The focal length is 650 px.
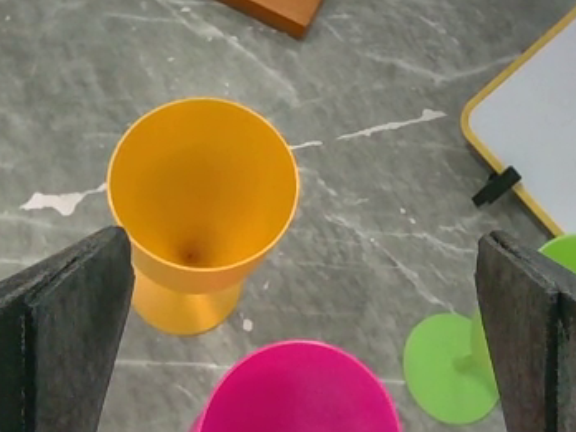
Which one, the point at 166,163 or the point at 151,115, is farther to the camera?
the point at 166,163

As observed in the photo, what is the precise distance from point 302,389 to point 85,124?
0.842 ft

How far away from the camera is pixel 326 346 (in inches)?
10.84

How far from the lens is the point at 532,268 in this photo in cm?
11.5

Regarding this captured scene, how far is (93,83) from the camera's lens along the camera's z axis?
0.475m

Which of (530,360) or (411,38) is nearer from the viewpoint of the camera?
(530,360)

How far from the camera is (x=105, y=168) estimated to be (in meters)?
0.455

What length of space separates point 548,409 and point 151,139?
23.5 cm

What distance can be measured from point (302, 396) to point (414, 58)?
328 mm

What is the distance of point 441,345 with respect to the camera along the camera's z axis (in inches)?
17.93

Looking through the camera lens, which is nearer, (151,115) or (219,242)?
(151,115)

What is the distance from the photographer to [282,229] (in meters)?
0.287

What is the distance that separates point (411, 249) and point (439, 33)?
0.204m

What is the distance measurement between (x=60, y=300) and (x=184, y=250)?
293 mm

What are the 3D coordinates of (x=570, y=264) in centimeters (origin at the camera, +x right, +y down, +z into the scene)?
(14.7, 2.5, 33.2)

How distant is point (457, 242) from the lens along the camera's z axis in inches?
19.24

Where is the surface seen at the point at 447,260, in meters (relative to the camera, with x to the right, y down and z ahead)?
(0.119, 0.033, 0.482)

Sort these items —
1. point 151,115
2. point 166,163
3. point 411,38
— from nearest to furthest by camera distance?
1. point 151,115
2. point 166,163
3. point 411,38

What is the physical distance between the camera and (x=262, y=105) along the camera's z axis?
49.7cm

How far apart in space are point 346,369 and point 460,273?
8.81 inches

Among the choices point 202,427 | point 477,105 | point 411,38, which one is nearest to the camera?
point 202,427

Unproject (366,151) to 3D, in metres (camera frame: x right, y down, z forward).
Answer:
(0.061, -0.050, 0.501)

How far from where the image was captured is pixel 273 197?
1.057 ft
